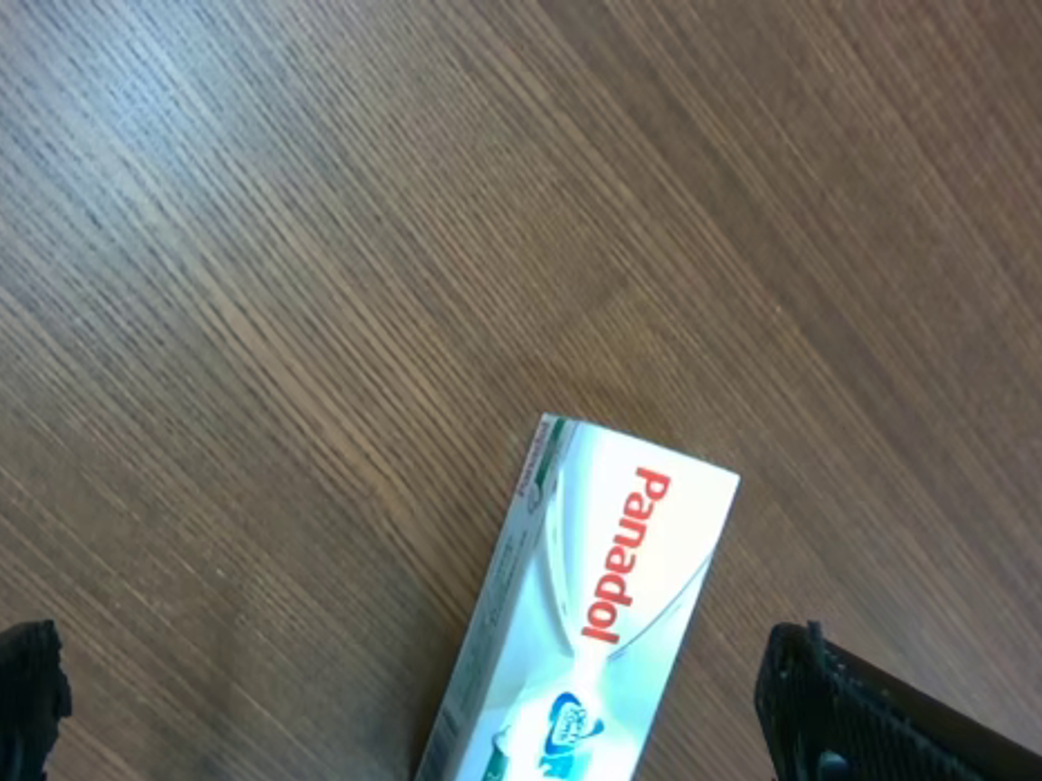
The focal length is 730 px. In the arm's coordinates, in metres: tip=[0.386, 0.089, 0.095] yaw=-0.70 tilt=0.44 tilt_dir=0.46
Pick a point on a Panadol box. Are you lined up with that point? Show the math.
Panadol box: pixel (607, 616)
Where the gripper would land: (341, 503)
Offset right in the image ≈ 0.068 m
Offset up in the image ≈ -0.028 m
Image right, in the arm's axes = (cos(yaw), sin(yaw)) = (cos(-0.70), sin(-0.70)) = (0.765, -0.644)
Image up, in the arm's axes = (-sin(yaw), cos(yaw)) = (0.644, 0.765)
Move = offset right · image right + offset up · image up = 0.068 · (0.765, -0.644) + (-0.028) · (0.644, 0.765) = (0.034, -0.065) m
New position = tip + move = (0.386, 0.089) + (0.034, -0.065) = (0.420, 0.024) m
Distance to move = √(0.034² + (-0.065)²) = 0.073 m
Lined up (within 0.02 m)? 0.073 ≥ 0.02, so no
